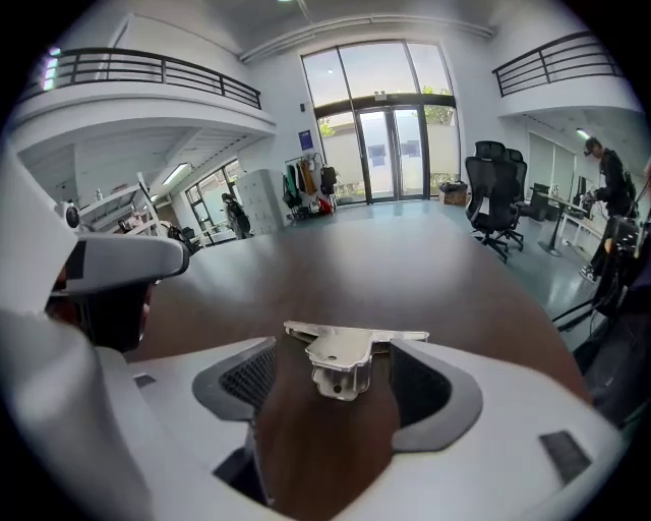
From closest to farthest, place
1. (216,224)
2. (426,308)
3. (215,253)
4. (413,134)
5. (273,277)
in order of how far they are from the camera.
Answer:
(426,308)
(273,277)
(215,253)
(413,134)
(216,224)

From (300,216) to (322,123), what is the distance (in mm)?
2452

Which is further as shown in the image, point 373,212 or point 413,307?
point 373,212

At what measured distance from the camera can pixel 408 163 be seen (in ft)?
10.329

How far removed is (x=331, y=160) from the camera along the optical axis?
137.09 inches

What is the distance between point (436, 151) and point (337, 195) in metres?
2.854

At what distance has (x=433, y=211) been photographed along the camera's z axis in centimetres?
273.4

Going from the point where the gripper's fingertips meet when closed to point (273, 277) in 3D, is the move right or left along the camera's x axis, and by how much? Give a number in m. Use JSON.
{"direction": "left", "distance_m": 0.133}

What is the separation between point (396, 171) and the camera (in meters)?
3.332

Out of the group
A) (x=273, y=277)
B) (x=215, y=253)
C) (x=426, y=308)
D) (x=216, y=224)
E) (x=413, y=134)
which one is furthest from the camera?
(x=216, y=224)

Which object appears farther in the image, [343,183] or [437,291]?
[343,183]

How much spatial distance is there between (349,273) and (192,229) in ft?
20.585

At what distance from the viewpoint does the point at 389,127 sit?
2.770 meters

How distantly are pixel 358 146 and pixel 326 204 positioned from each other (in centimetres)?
168.4

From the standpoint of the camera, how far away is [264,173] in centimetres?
339.0

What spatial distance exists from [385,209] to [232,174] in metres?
4.477

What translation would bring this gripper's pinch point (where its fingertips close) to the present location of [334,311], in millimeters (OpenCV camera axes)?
(14, 27, 139)

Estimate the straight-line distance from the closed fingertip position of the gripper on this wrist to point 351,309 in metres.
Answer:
0.144

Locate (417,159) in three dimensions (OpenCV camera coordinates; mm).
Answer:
(2174, -2585, 3032)

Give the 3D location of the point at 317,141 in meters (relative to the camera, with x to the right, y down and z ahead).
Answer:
(-0.276, -2.854, 3.014)

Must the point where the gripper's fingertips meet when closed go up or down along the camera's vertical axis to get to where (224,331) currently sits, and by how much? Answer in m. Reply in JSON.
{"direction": "down", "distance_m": 0.083}

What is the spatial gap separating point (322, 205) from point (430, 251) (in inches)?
146.14

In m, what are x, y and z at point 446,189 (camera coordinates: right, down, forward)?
(2.720, -1.728, 2.850)

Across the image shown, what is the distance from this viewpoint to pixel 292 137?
2.999 metres

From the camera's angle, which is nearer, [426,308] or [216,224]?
[426,308]

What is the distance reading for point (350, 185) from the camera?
149.11 inches

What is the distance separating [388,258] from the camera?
1.081 ft
